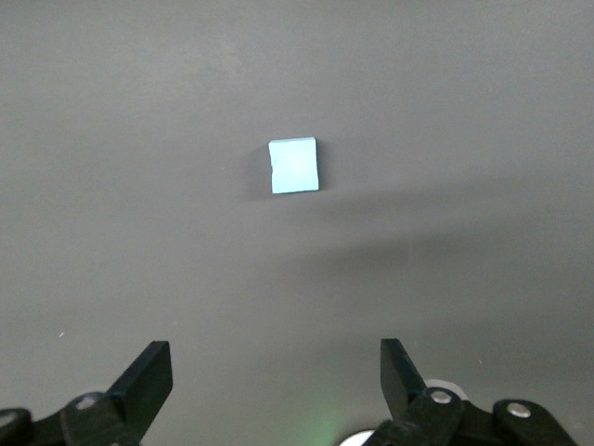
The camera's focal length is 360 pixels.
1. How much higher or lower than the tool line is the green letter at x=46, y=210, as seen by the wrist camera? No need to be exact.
not in the image
